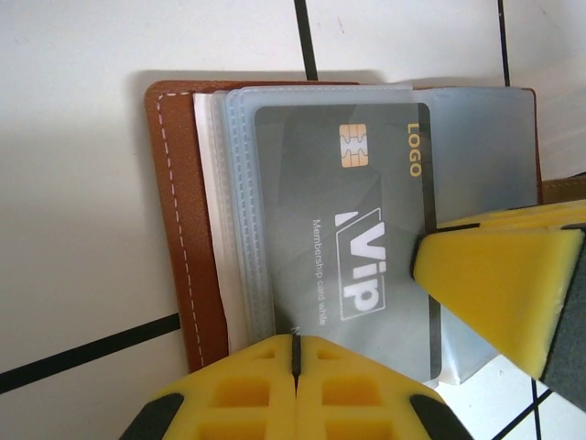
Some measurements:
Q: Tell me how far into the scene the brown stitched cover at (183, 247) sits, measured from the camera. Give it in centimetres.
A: approx. 8.2 cm
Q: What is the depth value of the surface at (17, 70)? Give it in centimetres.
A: approx. 6.9 cm
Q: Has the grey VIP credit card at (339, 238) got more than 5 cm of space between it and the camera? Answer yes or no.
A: yes
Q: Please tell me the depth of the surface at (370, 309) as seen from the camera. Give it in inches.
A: approx. 4.0 in
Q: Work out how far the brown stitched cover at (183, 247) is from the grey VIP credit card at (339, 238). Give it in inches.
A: approx. 1.6 in
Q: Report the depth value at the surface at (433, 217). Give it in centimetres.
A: approx. 11.3 cm
